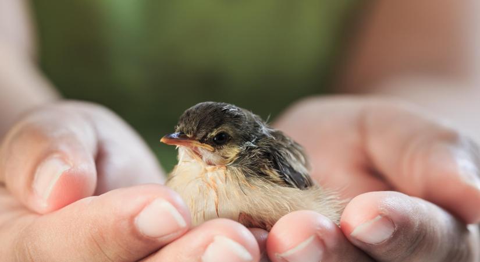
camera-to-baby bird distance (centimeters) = 19.4
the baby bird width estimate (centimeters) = 2.9
